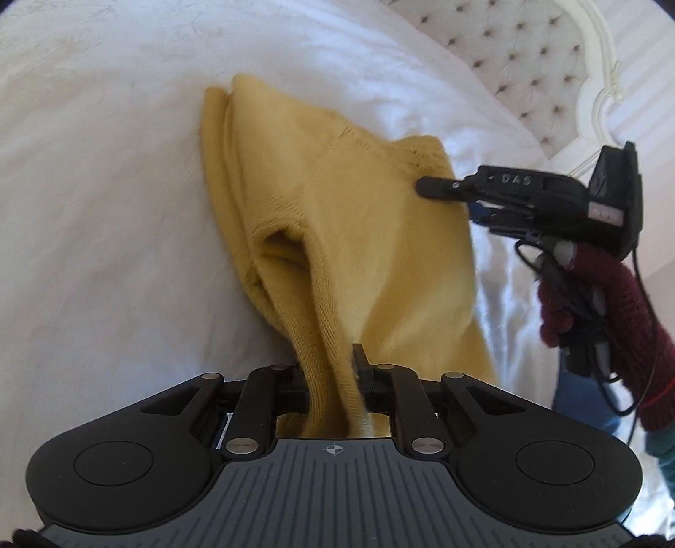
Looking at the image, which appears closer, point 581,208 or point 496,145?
point 581,208

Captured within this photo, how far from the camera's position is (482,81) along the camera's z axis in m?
1.027

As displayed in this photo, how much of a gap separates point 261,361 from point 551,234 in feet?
0.643

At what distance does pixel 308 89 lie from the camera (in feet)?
0.832

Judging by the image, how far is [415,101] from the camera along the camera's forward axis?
428 millimetres

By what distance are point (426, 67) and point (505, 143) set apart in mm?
298

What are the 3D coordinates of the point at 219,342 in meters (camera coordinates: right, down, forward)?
(-0.049, 0.026, 0.128)

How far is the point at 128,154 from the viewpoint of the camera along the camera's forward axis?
0.128 metres

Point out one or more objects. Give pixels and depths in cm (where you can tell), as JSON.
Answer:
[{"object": "tufted pale headboard", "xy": [527, 55], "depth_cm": 86.2}, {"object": "dark red knitted glove", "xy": [626, 302]}, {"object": "white embroidered bedspread", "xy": [105, 210], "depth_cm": 11.2}, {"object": "mustard-yellow knitted garment", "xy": [337, 219]}]

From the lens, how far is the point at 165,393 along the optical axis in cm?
7.8

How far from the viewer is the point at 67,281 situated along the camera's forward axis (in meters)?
0.092

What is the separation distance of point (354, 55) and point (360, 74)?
0.212ft

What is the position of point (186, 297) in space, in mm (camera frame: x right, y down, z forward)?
(-64, 7, 126)

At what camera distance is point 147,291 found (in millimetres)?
115

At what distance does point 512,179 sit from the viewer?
6.15 inches

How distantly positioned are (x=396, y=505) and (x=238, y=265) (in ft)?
0.404

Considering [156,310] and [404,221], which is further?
[404,221]

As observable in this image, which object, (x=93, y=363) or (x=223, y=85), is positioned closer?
(x=93, y=363)
